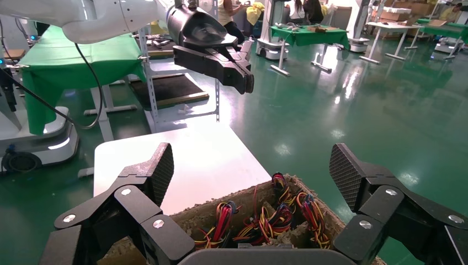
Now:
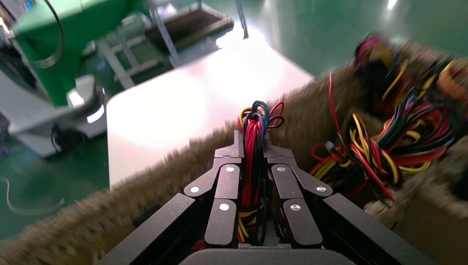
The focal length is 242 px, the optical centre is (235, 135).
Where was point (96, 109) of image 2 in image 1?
[62, 139]
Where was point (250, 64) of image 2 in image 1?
[218, 143]
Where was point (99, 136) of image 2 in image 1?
[55, 165]
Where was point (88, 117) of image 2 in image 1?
[50, 146]
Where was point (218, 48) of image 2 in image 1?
[193, 115]
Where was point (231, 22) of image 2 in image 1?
[207, 96]
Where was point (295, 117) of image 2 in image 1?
[242, 201]
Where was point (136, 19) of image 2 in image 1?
hidden
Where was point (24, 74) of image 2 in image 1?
[10, 97]
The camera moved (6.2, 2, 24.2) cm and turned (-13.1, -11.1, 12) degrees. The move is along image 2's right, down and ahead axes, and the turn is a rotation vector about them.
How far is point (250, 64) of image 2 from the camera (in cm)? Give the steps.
In image 1: (218, 143)
Lens distortion: small
Without the rotation = (218, 143) rotated by (13.1, 11.1, -12) degrees = (261, 86)
Shift in y = 86 - 64 = 22 px
Pixels from centre = 86 - 135 = -49 px
Depth = (focal length · move down - pixels from centre · move ahead) / shift = (242 · 2 - (-49) · 24.2) / 22 = (484 - (-1185.8)) / 22 = 1669.8 / 22 = 75.9 cm
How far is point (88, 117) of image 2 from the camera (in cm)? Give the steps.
In image 1: (50, 146)
Lens distortion: small
Without the rotation = (50, 146) rotated by (13.1, 11.1, -12) degrees = (115, 122)
Shift in x = 115 - 88 = 27 px
Pixels from centre = 115 - 235 = -120 px
Depth = (focal length · move right - pixels from centre · move ahead) / shift = (242 · 6.2 - (-120) · 24.2) / 27 = (1500.4 - (-2904)) / 27 = 4404.4 / 27 = 163.1 cm
